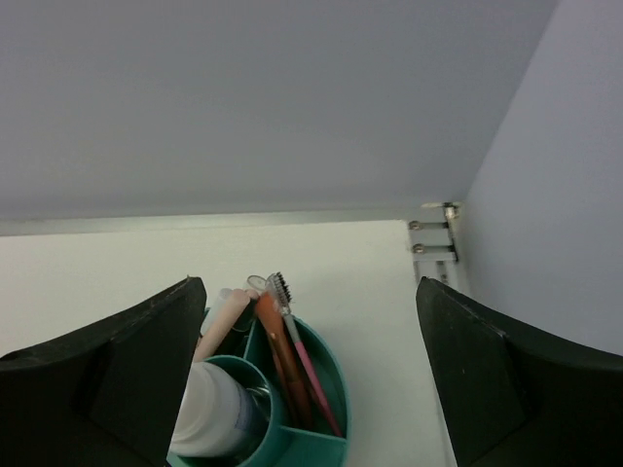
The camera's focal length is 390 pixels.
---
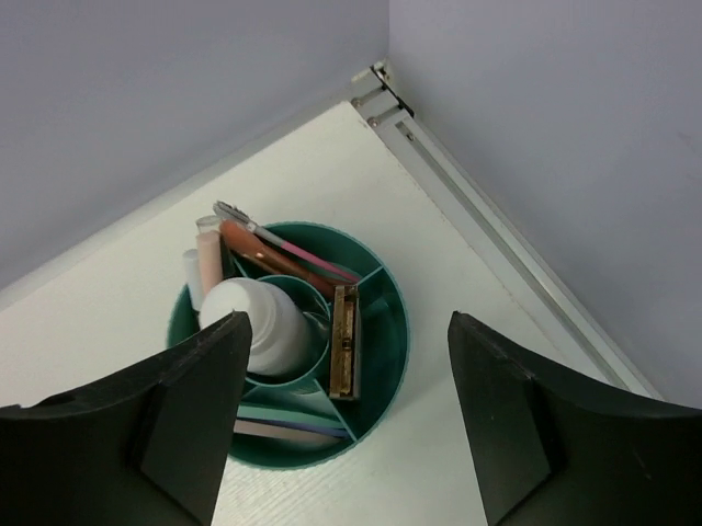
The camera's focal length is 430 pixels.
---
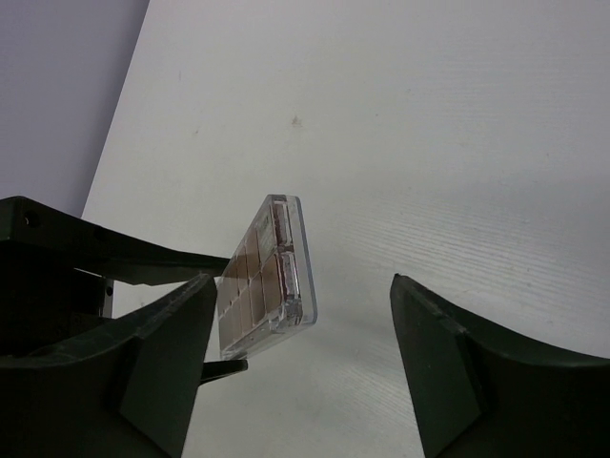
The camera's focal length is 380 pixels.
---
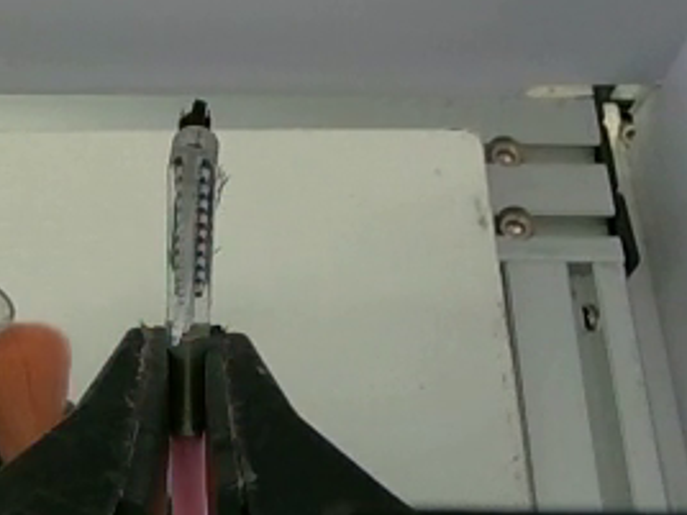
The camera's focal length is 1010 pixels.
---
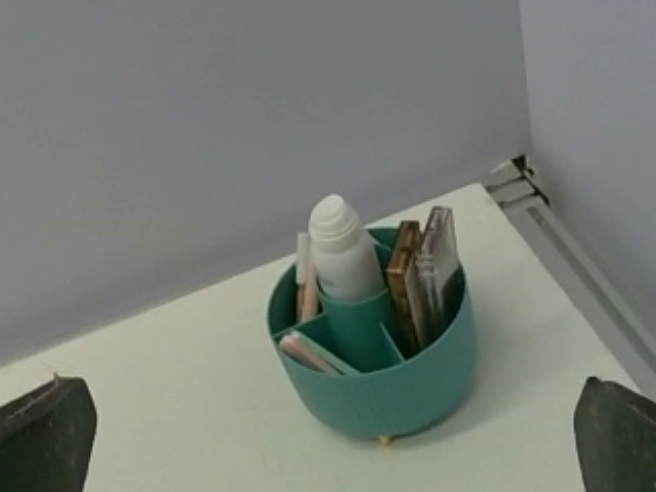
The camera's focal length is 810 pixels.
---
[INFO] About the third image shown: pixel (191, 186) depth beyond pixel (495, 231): 24.8 centimetres
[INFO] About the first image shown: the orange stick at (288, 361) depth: 26.1 centimetres
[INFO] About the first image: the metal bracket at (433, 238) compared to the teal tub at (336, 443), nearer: The teal tub
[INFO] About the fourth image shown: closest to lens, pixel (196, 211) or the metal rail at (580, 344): Pixel (196, 211)
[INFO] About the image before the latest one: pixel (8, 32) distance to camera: 34.2 centimetres
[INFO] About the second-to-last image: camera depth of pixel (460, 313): 32.2 centimetres
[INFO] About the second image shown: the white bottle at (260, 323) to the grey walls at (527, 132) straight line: 26.1 centimetres
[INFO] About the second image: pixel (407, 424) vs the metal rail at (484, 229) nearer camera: Pixel (407, 424)
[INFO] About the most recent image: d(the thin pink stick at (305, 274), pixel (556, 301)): 21.4 centimetres
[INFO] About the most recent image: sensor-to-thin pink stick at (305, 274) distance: 58.5 centimetres
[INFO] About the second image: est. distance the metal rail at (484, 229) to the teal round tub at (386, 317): 15.1 centimetres
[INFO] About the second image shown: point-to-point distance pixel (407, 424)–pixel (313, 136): 26.8 centimetres
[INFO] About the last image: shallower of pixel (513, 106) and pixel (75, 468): Pixel (75, 468)
